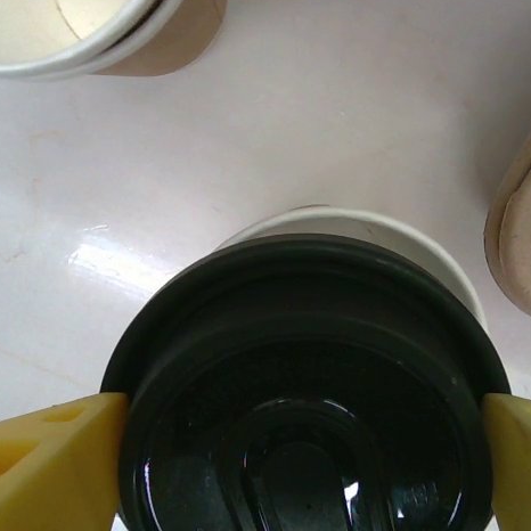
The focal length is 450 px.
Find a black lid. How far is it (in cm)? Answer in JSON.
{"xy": [305, 376], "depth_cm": 7.8}
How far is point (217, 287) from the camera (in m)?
0.087
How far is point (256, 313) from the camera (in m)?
0.075
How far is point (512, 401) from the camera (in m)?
0.085
